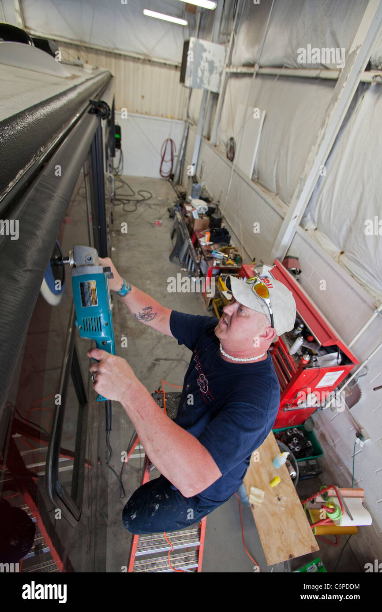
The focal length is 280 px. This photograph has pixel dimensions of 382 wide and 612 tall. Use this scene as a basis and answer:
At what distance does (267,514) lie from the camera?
6.96 feet

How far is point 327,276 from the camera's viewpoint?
3061mm

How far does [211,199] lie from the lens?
6.92 m

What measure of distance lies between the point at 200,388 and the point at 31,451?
919mm

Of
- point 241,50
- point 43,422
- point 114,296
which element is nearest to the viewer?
point 43,422

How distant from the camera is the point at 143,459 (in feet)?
9.06

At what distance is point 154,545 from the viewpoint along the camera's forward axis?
1.86m

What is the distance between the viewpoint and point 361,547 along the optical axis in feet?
7.98

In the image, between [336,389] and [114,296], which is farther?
[114,296]

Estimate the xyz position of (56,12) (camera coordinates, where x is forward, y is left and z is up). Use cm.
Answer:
(759, 367, 800)

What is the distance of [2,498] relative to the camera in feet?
2.22

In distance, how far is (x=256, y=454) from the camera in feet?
8.02

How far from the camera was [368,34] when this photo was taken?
2445 mm

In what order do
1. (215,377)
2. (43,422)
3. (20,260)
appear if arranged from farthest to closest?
1. (215,377)
2. (43,422)
3. (20,260)

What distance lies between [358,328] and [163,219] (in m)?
6.01

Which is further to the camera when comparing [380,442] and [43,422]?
[380,442]

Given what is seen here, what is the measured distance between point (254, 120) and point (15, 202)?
5360 millimetres

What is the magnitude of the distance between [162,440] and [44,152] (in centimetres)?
108

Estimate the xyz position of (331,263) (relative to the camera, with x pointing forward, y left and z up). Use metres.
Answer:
(2.97, -1.50, 0.46)

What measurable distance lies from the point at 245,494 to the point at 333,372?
52.2 inches

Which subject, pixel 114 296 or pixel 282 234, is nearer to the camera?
pixel 282 234

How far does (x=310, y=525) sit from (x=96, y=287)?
2.73 meters

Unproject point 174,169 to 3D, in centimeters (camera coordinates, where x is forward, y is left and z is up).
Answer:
(1068, 63, 525)
